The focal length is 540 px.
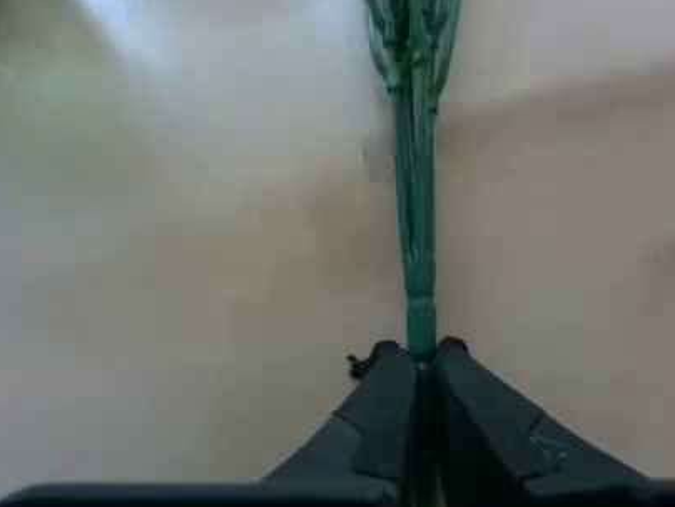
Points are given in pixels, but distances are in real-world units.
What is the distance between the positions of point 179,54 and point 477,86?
71 millimetres

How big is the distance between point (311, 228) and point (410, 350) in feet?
0.108

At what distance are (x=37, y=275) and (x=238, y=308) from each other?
0.150 feet

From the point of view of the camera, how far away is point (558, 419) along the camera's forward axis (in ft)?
0.309

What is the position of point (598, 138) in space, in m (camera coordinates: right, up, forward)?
(0.055, 0.024, 0.111)

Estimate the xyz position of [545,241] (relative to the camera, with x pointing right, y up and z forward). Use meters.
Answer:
(0.042, 0.002, 0.106)

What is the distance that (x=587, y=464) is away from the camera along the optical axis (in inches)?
2.29

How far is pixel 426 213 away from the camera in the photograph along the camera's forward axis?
107 mm

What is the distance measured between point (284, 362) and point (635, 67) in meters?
0.098

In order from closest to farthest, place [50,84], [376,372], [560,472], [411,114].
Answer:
[560,472], [376,372], [411,114], [50,84]

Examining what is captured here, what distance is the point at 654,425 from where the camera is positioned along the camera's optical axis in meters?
0.091

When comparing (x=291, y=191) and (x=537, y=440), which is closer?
(x=537, y=440)

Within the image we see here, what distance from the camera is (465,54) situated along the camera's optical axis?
0.403ft

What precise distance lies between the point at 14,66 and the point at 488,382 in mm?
136

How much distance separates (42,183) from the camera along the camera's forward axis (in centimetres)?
12.8

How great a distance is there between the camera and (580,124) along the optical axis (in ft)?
0.371

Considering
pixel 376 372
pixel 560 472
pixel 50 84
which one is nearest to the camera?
pixel 560 472

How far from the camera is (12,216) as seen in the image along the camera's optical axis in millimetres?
126

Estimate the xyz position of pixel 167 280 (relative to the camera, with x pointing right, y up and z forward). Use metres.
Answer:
(-0.035, -0.006, 0.115)

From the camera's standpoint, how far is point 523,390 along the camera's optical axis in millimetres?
97

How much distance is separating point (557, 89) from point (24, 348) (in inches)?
4.94

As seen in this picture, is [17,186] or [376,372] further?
[17,186]
